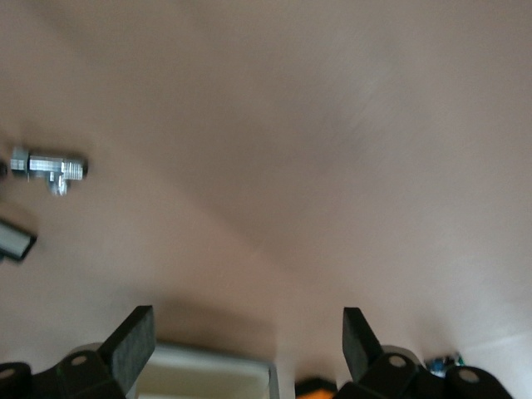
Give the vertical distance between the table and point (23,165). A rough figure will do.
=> 20 mm
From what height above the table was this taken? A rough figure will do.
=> 264 mm
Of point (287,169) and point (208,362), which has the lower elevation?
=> point (287,169)
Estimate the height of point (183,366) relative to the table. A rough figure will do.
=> 30 mm
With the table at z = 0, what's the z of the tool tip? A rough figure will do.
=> 184 mm
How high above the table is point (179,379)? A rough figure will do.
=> 50 mm
